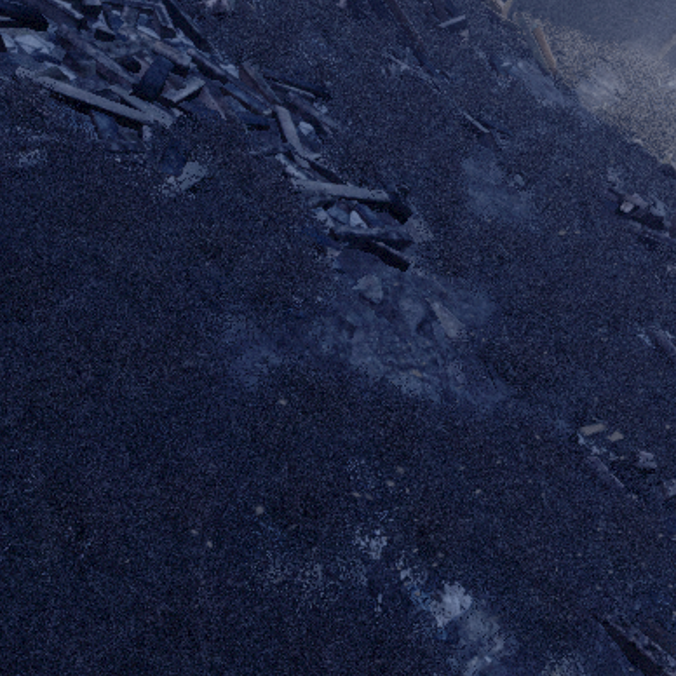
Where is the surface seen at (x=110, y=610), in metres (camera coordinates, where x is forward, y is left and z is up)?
(2.65, 1.18, -1.41)

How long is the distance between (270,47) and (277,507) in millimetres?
6933

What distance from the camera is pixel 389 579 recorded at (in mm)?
3715

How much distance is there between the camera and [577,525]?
489 cm

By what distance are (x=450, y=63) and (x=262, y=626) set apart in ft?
40.6

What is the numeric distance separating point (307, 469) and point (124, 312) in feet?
5.74

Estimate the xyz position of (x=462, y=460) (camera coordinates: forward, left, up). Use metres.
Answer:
(4.59, -1.00, -1.03)

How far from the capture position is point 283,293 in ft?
17.6

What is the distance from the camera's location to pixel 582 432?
19.4 ft

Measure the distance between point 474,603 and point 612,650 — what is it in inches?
53.1

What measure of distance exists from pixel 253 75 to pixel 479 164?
14.0ft

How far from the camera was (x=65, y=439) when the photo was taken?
10.7 ft

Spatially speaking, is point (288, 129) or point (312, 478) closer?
point (312, 478)

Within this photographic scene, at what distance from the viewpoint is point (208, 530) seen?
3244 mm

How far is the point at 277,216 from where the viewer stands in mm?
5854

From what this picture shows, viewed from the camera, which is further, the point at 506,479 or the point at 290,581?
the point at 506,479

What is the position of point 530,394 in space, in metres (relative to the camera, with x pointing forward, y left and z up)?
(6.26, -2.07, -0.66)

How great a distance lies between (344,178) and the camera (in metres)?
7.36

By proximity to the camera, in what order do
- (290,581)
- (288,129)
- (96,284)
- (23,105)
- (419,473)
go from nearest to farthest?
(290,581) → (96,284) → (419,473) → (23,105) → (288,129)

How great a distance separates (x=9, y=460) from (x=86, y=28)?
619 centimetres

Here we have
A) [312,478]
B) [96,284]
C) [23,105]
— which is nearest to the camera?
[312,478]

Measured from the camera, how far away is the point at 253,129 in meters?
7.33

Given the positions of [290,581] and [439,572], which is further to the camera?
[439,572]
